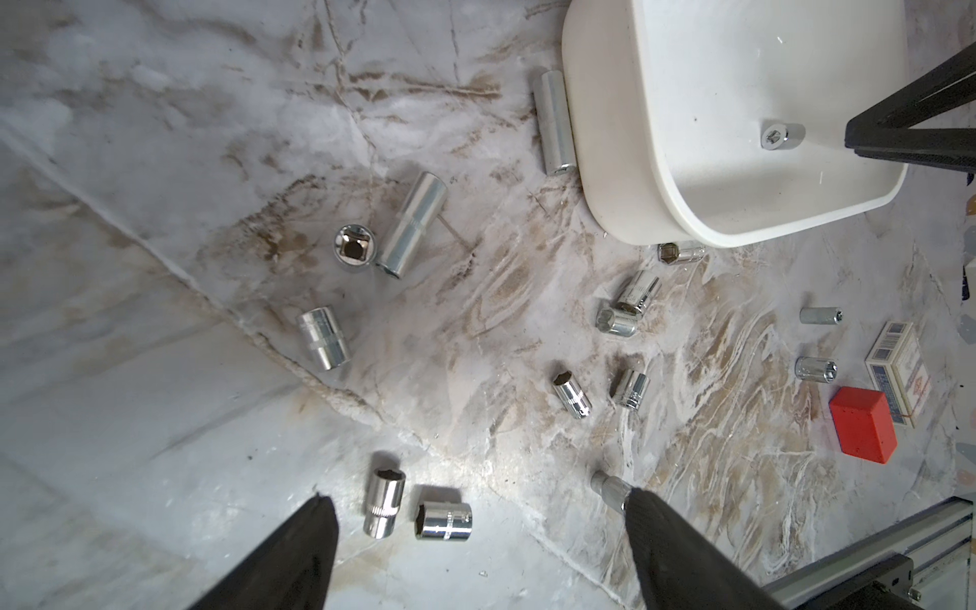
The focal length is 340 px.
In the image, should the short socket at pixel column 442, row 522 move up or down to reach the box at pixel column 859, row 407?
[A] up [B] down
[A]
is the robot hand on the right or left of the small chrome socket at pixel column 571, row 395 in this shot?
[A] right [B] left
[B]
is the short socket at pixel column 442, row 522 right of my fingertips?
[A] Yes [B] No
[B]
Which horizontal direction in the frame leads the small chrome socket at pixel column 571, row 395 to the box at pixel column 859, row 407?
[A] left [B] right
[B]
Would getting the short socket at pixel column 442, row 522 to the box at pixel column 859, row 407 involve moving it closer to the camera or farther from the camera?
[A] closer [B] farther
[B]
Is a 200 mm forward movement of the gripper going to overshoot the small chrome socket at pixel column 571, row 395 with the fingertips?
[A] Yes [B] No
[A]
If the robot picked up the small chrome socket at pixel column 571, row 395, which way would it have to carry it in the image to reach the short socket at pixel column 442, row 522, down or up?
[A] down [B] up
[A]
